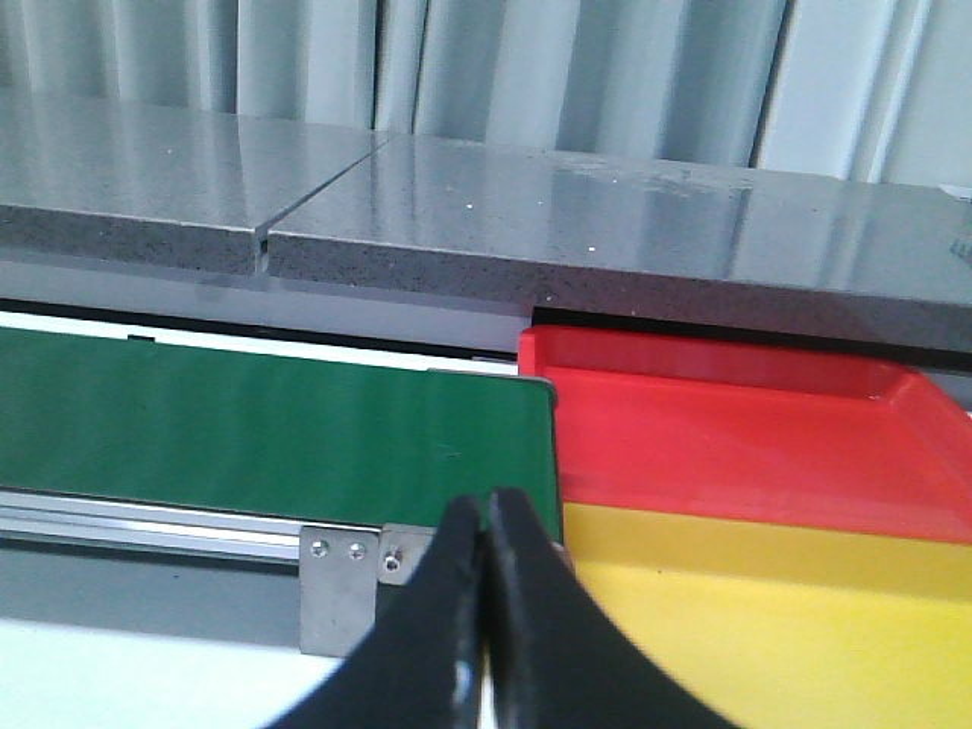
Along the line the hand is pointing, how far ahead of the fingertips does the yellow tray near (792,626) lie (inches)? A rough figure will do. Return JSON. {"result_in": 8}
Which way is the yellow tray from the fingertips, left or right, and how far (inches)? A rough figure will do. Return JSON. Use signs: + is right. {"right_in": 6}
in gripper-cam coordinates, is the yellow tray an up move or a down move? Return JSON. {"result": "down"}
